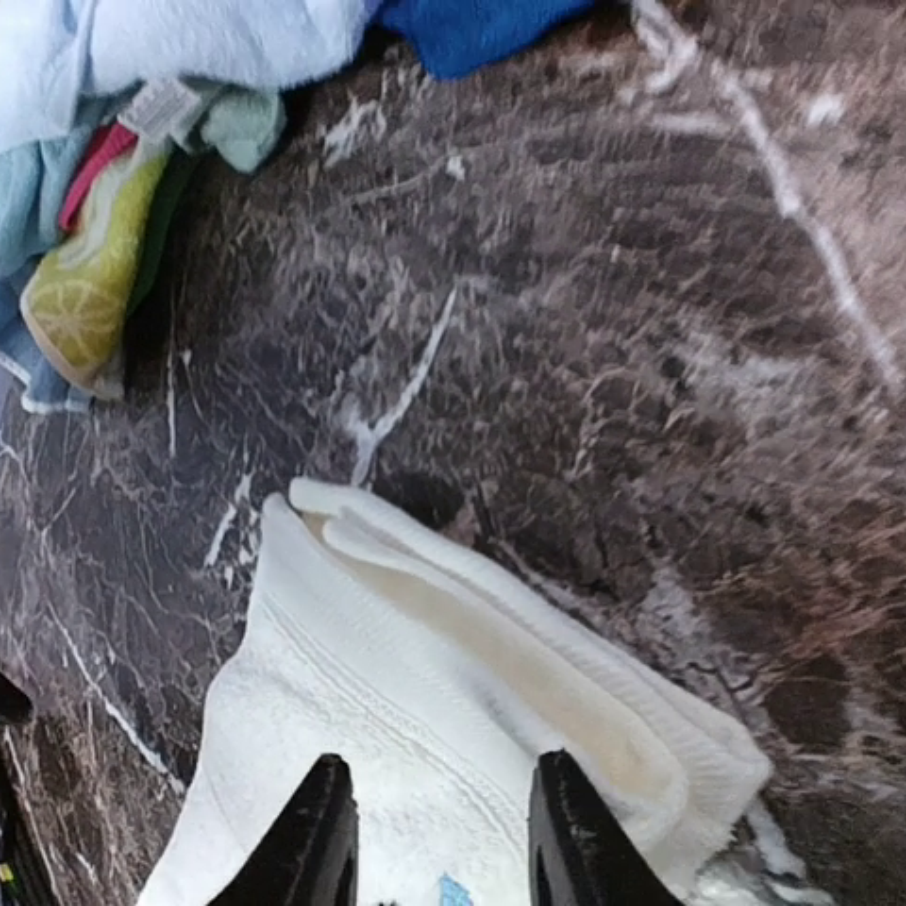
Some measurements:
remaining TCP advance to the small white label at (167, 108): 16.9 centimeters
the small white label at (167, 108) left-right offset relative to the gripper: 10.0 centimeters left
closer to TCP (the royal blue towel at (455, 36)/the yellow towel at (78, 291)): the royal blue towel
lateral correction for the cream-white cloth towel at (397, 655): left
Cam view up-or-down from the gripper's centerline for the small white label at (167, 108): up
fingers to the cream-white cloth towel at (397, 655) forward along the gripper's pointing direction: 4.2 centimeters
